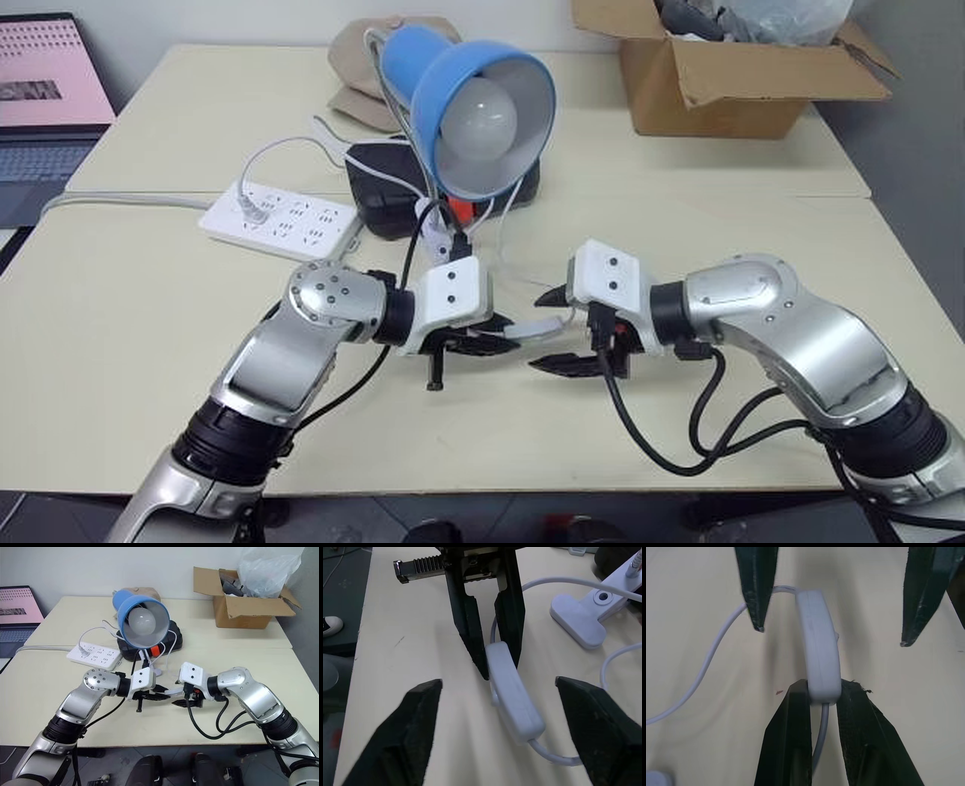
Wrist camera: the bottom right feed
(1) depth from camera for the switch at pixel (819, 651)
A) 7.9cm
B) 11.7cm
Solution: A
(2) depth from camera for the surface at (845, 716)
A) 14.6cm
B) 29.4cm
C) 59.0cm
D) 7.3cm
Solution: D
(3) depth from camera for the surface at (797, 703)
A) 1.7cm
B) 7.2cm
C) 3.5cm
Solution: B
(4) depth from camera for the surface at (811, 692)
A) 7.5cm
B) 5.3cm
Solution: A
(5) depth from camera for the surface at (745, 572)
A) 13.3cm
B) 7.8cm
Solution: B
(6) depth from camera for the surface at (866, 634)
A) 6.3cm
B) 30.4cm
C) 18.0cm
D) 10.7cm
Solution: C
